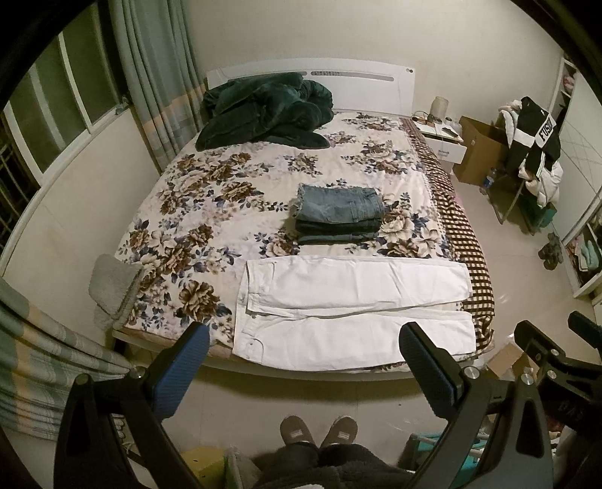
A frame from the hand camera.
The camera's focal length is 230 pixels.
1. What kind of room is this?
A bedroom
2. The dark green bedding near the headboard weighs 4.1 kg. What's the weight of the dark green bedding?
4.1 kg
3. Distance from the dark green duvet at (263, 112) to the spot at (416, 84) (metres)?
~1.293 meters
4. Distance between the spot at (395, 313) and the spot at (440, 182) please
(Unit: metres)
~0.713 meters
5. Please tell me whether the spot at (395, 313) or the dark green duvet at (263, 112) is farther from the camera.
the dark green duvet at (263, 112)
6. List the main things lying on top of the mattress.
White trousers, blue denim stack, dark green bedding, grey cloth, floral cover
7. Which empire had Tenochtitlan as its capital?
The Aztec Empire
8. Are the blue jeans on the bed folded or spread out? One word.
Folded
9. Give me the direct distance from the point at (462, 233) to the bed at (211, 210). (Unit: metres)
~1.011 meters
